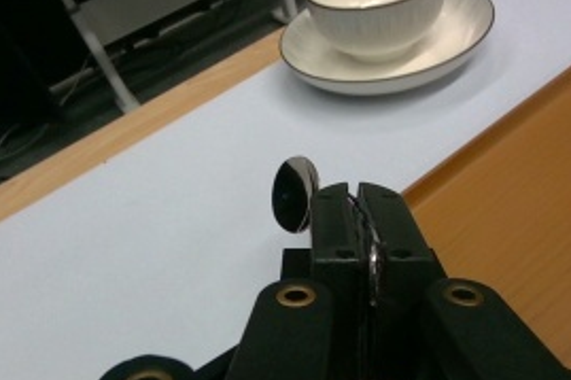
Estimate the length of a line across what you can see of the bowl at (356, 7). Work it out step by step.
Real span ≈ 10.1 cm
Opposite edges: (308, 7), (440, 7)
Span in pixels = 440 − 308 = 132 px
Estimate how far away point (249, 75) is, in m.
0.492
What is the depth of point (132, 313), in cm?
28.4
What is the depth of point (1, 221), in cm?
37.5
